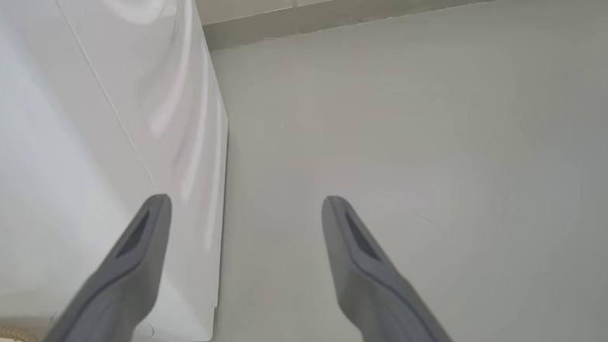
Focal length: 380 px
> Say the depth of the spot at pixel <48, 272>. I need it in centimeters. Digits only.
30.7
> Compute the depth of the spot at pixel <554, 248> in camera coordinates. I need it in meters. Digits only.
0.532
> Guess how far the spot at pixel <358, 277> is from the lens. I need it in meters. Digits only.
0.083
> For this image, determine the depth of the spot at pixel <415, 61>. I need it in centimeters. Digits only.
87.4
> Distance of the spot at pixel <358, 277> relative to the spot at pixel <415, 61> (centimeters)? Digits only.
86.1
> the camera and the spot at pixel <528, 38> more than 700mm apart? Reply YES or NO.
YES.
